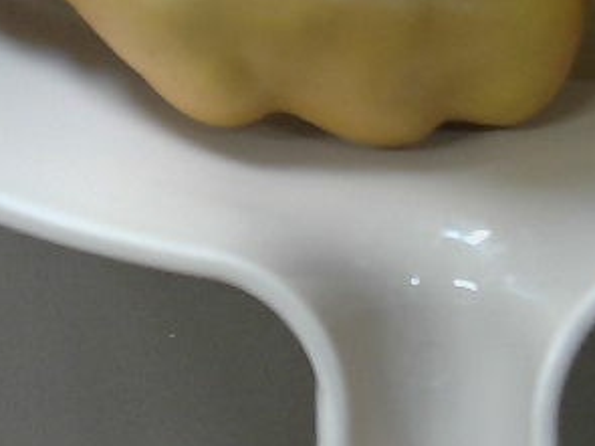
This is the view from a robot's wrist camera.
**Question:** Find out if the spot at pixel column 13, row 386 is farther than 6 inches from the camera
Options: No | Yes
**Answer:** Yes

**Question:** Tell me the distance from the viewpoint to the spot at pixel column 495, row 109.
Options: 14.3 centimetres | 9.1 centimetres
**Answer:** 14.3 centimetres

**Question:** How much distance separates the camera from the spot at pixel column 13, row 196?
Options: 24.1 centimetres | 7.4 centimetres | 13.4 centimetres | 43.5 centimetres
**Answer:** 13.4 centimetres

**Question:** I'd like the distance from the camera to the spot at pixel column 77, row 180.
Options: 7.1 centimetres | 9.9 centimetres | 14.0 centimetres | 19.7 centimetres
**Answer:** 14.0 centimetres

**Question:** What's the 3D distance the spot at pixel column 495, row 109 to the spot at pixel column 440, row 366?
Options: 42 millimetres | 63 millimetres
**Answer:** 42 millimetres

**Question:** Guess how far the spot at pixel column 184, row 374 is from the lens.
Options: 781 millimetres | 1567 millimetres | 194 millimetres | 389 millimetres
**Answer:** 194 millimetres

